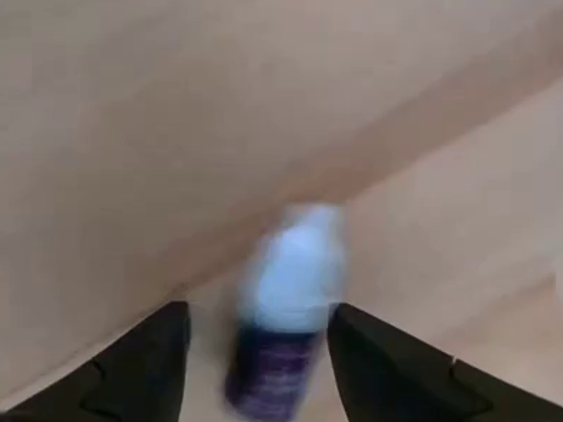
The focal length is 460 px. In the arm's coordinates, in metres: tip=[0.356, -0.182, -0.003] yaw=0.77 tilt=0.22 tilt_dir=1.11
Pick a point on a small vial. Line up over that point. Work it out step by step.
Small vial: at (288, 291)
Where the gripper would land: (260, 327)
Error right in the image: about 0.006 m
Error up in the image: about 0.009 m
Image right, in the arm's axes = (cos(yaw), sin(yaw)) = (cos(0.77), sin(0.77)) = (0.718, 0.696)
Image up, in the arm's axes = (-sin(yaw), cos(yaw)) = (-0.696, 0.718)
Move = error right * image right + error up * image up = 0.006 * (0.718, 0.696) + 0.009 * (-0.696, 0.718) = (-0.002, 0.011) m
Target = tip + move = (0.356, -0.182) + (-0.002, 0.011) = (0.354, -0.171) m
Distance to move = sqrt((-0.002)^2 + 0.011^2) = 0.011 m
Already lined up (within 0.02 m)? 0.011 < 0.02, so yes
